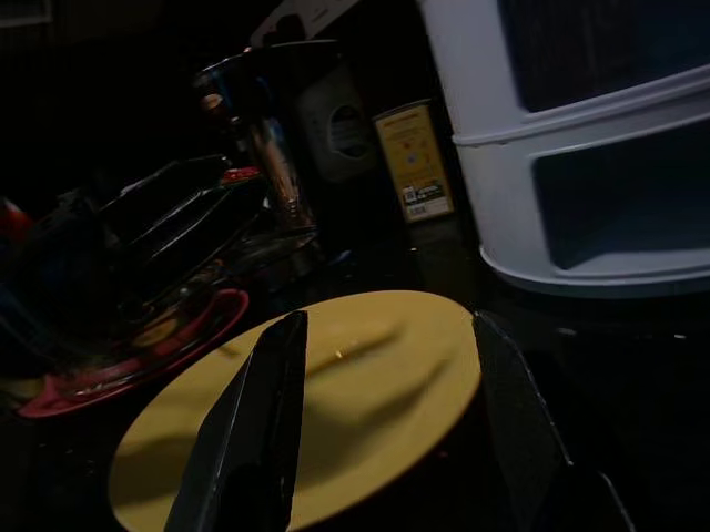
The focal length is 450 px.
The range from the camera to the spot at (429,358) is 0.257 m.
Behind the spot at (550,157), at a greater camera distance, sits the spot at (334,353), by 0.049 m.
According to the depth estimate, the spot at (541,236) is 0.275 m from the camera.
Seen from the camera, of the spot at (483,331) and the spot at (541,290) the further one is the spot at (541,290).
